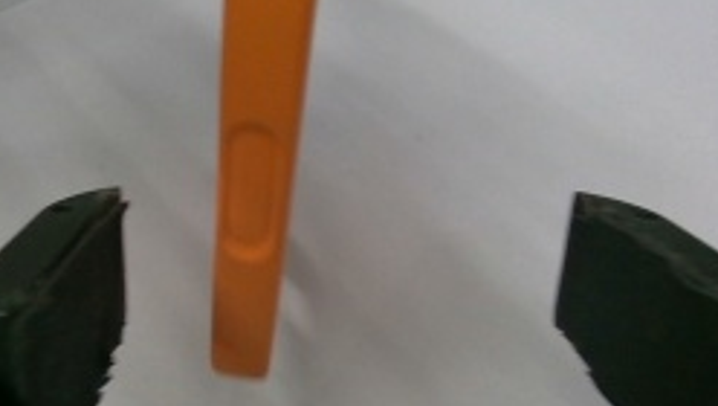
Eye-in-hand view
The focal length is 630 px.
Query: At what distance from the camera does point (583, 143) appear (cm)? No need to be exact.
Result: About 22 centimetres.
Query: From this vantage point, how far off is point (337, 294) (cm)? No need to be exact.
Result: About 18 centimetres.
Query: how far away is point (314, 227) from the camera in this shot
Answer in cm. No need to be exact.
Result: About 19 centimetres.
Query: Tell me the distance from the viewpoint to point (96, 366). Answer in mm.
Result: About 84 millimetres.
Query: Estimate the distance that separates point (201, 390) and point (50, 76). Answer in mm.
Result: About 133 millimetres.
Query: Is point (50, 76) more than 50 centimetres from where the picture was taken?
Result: No.
